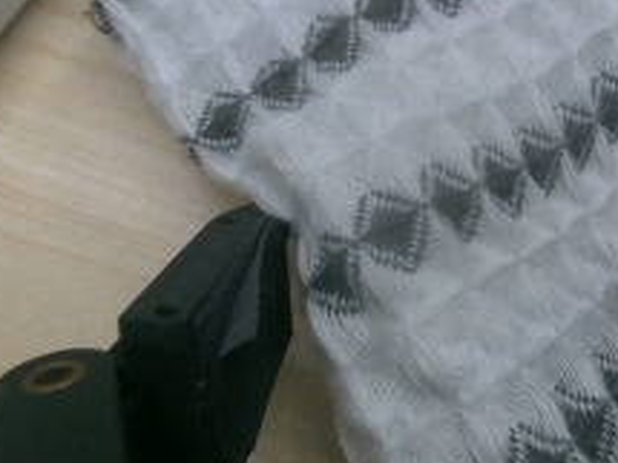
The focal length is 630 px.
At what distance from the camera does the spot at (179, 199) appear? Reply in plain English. The z-distance from the camera to the spot at (179, 199) is 129mm.
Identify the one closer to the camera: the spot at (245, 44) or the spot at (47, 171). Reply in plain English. Checking the spot at (245, 44) against the spot at (47, 171), the one with less depth is the spot at (245, 44).
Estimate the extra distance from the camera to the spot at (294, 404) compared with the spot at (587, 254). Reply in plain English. Subtracting the depth of the spot at (587, 254) from that of the spot at (294, 404) gives 29mm.
